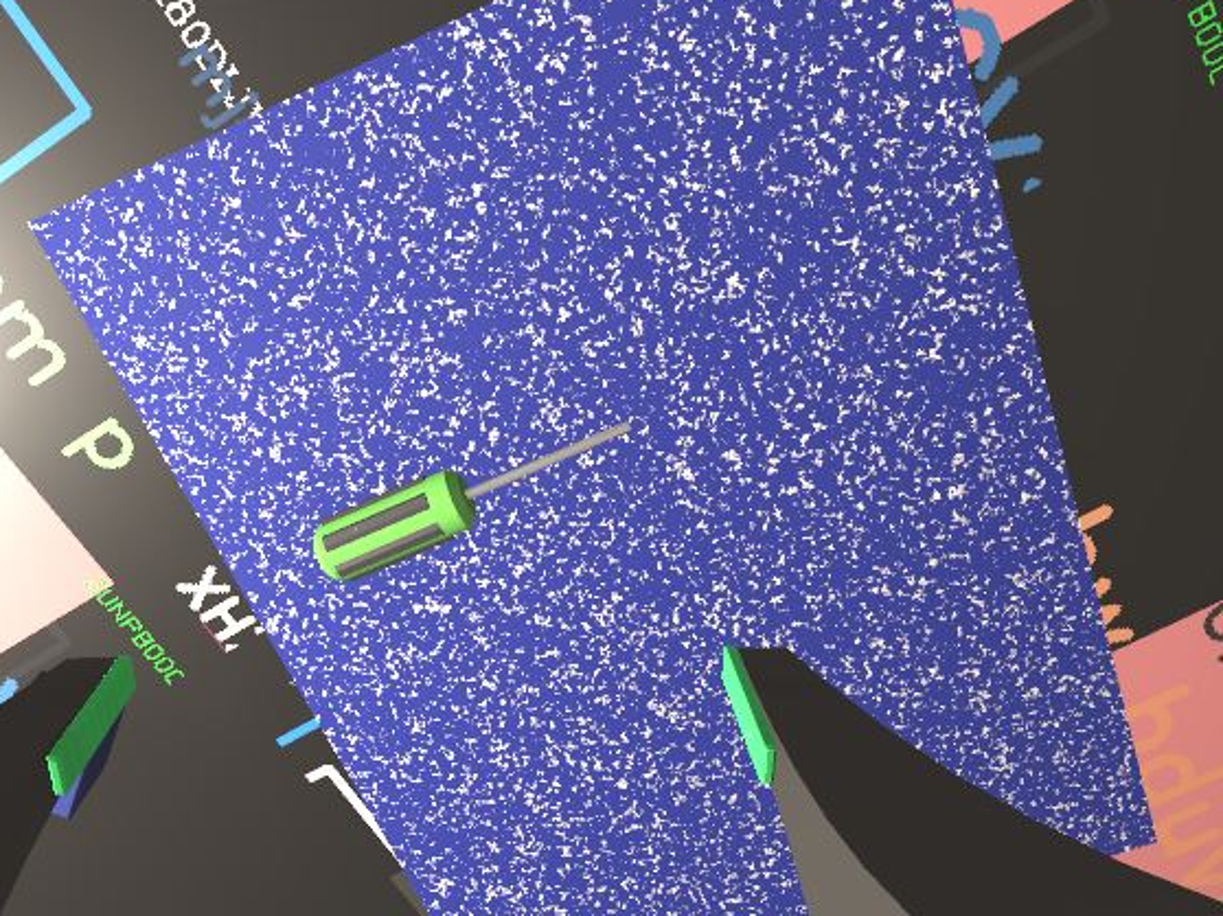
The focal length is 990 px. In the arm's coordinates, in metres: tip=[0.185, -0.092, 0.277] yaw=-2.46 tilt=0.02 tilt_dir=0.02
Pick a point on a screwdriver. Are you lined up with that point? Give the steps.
Screwdriver: pixel (417, 516)
Spot straight below the gripper: (493, 318)
Offset right in the image ~ -0.024 m
Offset up in the image ~ -0.057 m
Image right, in the arm's axes = (cos(yaw), sin(yaw)) = (cos(-2.46), sin(-2.46)) = (-0.777, -0.630)
Image up, in the arm's axes = (-sin(yaw), cos(yaw)) = (0.630, -0.777)
Move = offset right * image right + offset up * image up = -0.024 * (-0.777, -0.630) + (-0.057) * (0.630, -0.777) = (-0.017, 0.059) m
New position = tip + move = (0.185, -0.092) + (-0.017, 0.059) = (0.168, -0.033) m
Distance to move = sqrt((-0.017)**2 + 0.059**2) = 0.061 m
Lined up (within 0.02 m)? 0.061 >= 0.02, so no
